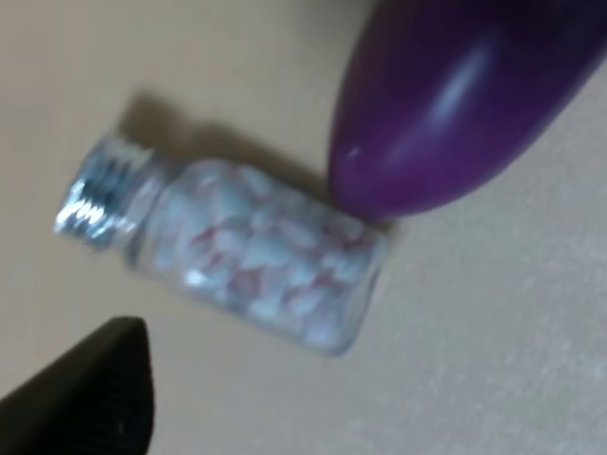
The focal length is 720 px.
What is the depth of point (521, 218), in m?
0.216
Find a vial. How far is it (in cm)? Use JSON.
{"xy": [243, 253], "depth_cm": 19.1}
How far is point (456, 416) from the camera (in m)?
0.246
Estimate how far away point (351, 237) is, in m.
0.210
